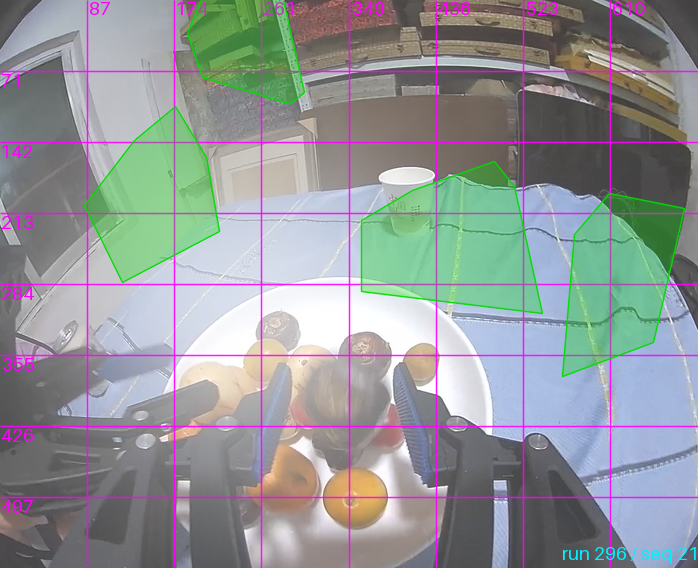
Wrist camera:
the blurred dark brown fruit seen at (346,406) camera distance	0.127 m
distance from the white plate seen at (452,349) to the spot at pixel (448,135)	1.073 m
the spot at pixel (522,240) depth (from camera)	0.328 m
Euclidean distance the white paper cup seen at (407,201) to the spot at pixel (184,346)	0.325 m
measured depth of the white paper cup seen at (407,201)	0.342 m
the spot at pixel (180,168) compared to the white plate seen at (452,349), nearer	The white plate seen at (452,349)
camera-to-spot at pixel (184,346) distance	0.289 m
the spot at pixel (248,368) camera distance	0.209 m
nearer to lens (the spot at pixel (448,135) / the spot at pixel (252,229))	The spot at pixel (252,229)
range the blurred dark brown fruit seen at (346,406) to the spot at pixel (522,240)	0.331 m
